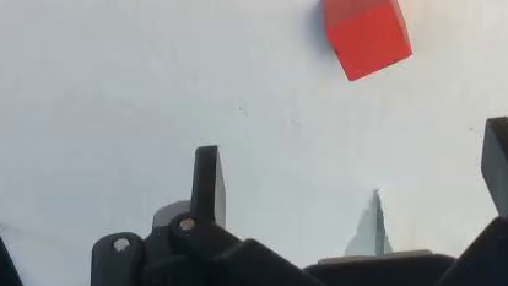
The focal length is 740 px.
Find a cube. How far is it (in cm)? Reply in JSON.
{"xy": [366, 25], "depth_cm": 52.2}
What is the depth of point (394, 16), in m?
0.517
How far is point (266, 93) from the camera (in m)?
0.626
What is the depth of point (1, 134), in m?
0.667
